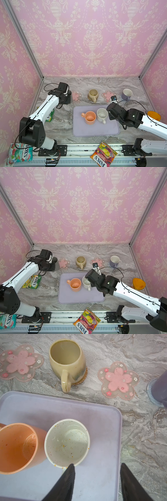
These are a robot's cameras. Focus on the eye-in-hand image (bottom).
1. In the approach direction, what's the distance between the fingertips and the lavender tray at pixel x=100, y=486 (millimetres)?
84mm
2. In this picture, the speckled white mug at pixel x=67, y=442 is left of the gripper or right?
left
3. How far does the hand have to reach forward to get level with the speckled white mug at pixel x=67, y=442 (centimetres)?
14.6cm
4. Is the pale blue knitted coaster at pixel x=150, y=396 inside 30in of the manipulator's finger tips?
yes
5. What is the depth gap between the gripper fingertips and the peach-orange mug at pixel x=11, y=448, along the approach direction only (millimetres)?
101mm
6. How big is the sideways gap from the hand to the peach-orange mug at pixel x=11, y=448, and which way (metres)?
left: 0.201m
